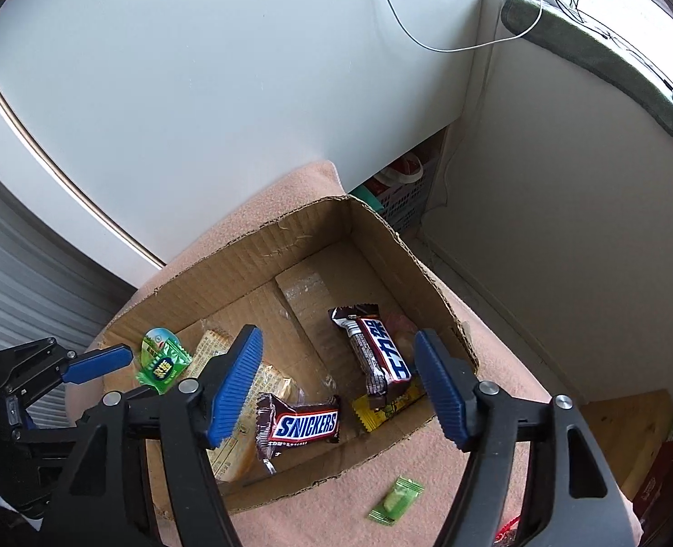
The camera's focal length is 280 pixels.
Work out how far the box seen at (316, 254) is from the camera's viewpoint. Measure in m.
About 0.250 metres

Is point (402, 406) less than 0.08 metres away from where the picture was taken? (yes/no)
No

